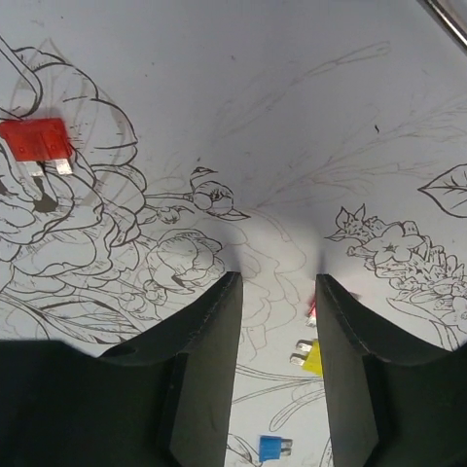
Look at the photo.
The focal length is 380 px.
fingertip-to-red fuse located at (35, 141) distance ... 9 cm
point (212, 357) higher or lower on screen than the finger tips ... lower
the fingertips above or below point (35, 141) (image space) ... below
